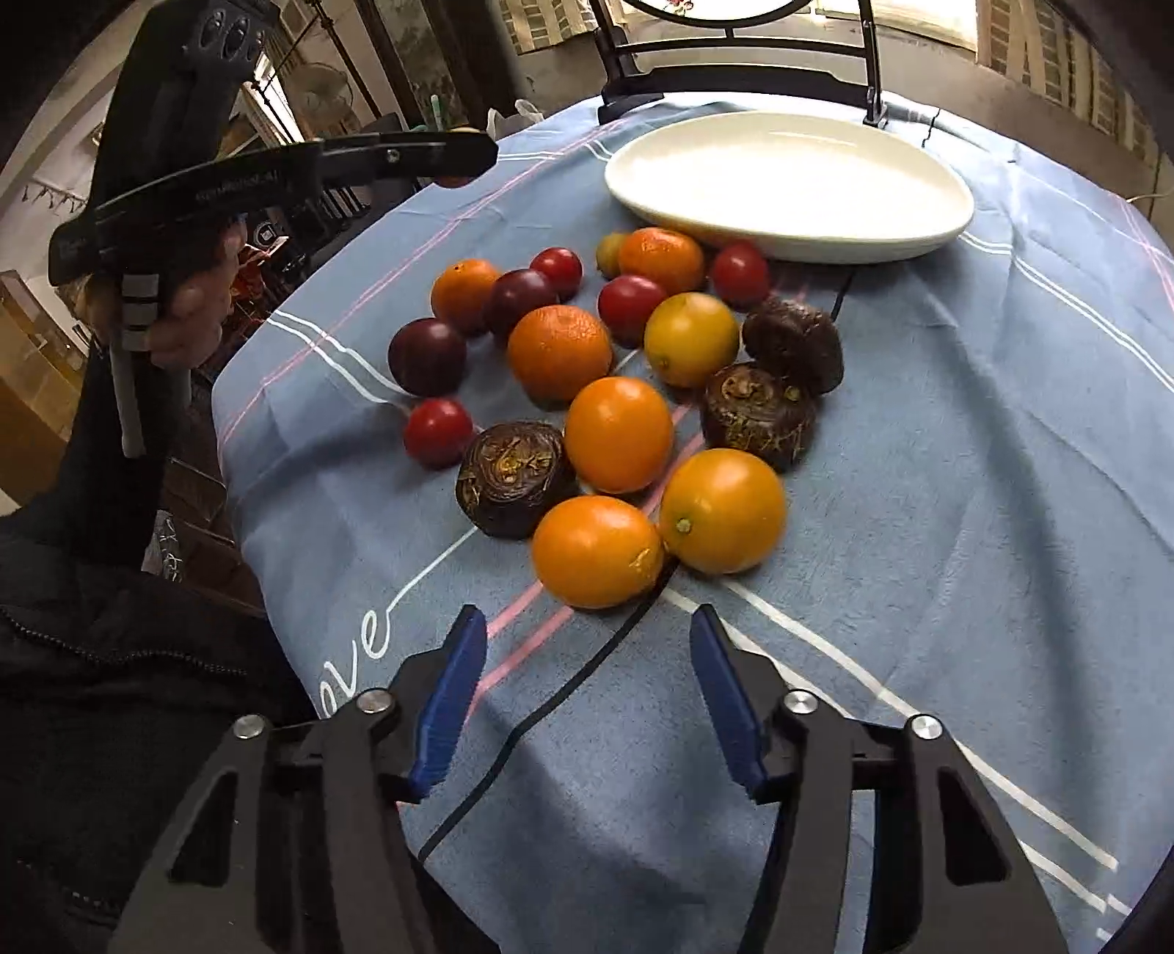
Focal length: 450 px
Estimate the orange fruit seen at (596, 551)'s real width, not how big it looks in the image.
36 mm.
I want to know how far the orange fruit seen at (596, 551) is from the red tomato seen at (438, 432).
97 mm.
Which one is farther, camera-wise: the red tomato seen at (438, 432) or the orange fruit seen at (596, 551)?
The red tomato.
